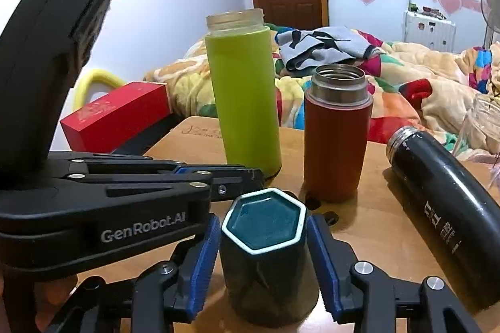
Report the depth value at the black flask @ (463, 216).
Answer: 151 millimeters
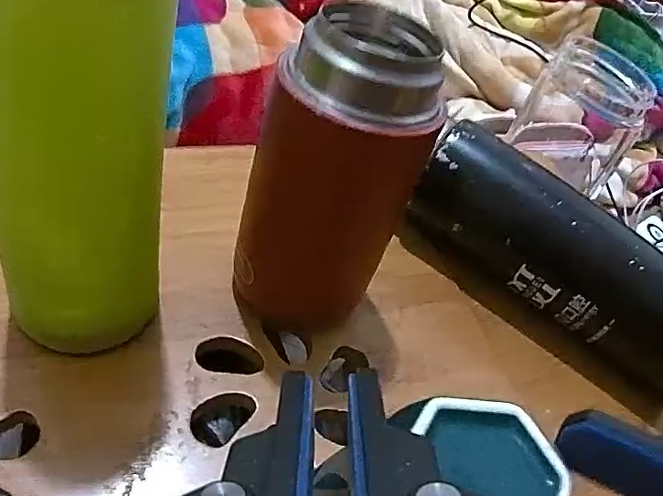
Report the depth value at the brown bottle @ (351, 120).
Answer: 165 millimeters
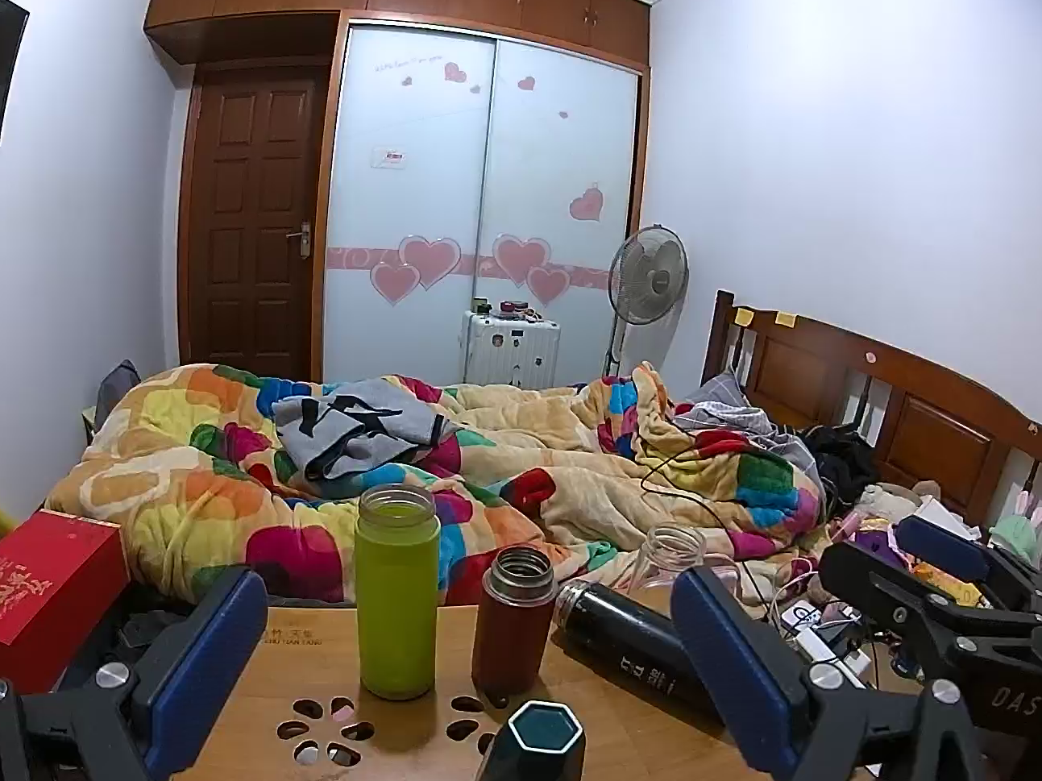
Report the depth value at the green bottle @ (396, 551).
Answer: 322 millimeters
